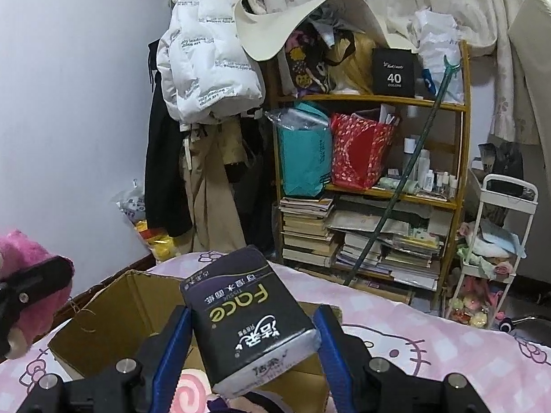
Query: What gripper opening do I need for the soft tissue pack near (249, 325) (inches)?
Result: Just about 1.7 in.
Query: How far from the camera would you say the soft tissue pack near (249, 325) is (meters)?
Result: About 0.105 m.
